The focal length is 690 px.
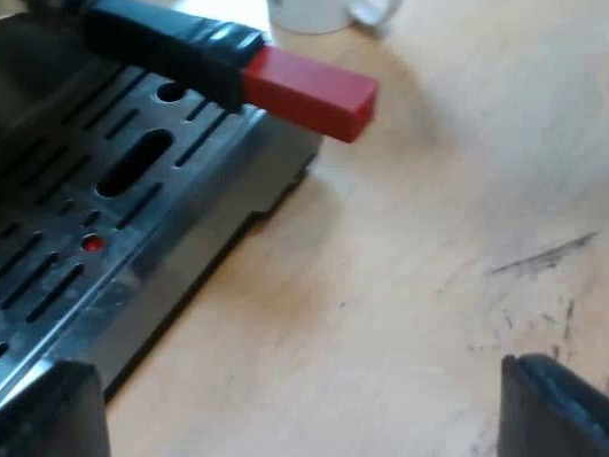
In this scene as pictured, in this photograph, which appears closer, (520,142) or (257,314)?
(257,314)

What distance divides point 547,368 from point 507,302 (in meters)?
0.266

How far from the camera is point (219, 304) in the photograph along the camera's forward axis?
0.373m

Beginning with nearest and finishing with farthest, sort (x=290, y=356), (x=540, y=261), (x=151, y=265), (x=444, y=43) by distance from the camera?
(x=151, y=265) < (x=290, y=356) < (x=540, y=261) < (x=444, y=43)

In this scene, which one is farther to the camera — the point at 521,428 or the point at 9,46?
the point at 9,46

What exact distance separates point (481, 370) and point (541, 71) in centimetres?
24.7

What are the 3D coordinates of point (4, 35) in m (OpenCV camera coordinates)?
(-0.155, -0.100, 0.363)

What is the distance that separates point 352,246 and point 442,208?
0.060 metres

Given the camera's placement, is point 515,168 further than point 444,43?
No

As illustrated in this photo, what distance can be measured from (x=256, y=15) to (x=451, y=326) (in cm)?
31.8

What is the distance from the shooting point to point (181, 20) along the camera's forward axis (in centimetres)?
26.6

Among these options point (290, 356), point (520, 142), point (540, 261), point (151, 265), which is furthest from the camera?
point (520, 142)

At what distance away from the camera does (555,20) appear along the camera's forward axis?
21.06 inches

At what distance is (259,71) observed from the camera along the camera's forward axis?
25.1cm

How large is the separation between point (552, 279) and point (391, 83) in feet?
0.622

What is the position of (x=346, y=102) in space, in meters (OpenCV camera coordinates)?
(0.014, -0.043, 0.240)

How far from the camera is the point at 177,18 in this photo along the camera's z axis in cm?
26.7

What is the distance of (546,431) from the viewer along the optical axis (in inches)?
4.03

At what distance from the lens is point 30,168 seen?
368 millimetres

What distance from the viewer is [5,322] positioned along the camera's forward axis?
30.2cm

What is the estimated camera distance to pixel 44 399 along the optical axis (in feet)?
0.317

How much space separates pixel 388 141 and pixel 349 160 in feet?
0.100

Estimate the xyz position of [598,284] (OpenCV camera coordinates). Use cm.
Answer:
(15.5, 3.0, 37.2)
